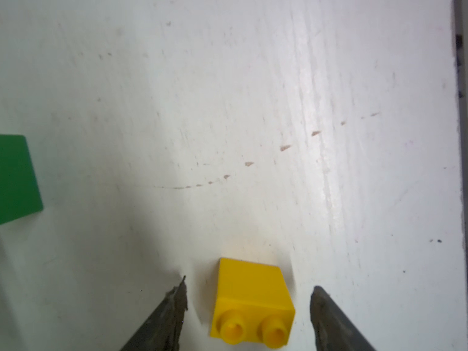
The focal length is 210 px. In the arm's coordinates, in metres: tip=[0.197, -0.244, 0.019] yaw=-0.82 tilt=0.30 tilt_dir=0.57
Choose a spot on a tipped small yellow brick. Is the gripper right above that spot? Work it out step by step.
Tipped small yellow brick: pixel (253, 302)
Spot straight below the gripper: (249, 297)
Offset right in the picture ≈ 0.000 m
Offset up in the picture ≈ 0.009 m (measured in the arm's xy plane; from this camera angle, the point appears below the landing spot)
Picture right, in the arm's axes = (cos(yaw), sin(yaw)) = (cos(-0.82), sin(-0.82)) = (0.682, -0.731)
Picture up, in the arm's axes = (-sin(yaw), cos(yaw)) = (0.731, 0.682)
Move = offset right · picture right + offset up · picture up = 0.000 · (0.682, -0.731) + 0.009 · (0.731, 0.682) = (0.007, 0.006) m
Goal = tip + move = (0.197, -0.244) + (0.007, 0.006) = (0.204, -0.238) m
Distance to move = √(0.007² + 0.006²) = 0.009 m
Lined up (within 0.02 m)? 0.009 < 0.02, so yes
